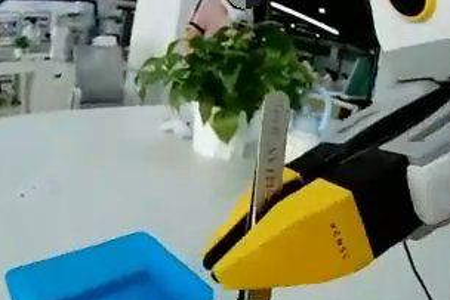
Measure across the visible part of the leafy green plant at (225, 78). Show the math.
Actual size ≈ 32.2 cm
Opposite edges: (170, 105), (294, 47)
Size in the image = sqrt((294 - 170)^2 + (105 - 47)^2) = 137 px
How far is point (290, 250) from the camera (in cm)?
8.7
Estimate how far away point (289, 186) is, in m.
0.11
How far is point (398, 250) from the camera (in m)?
0.49
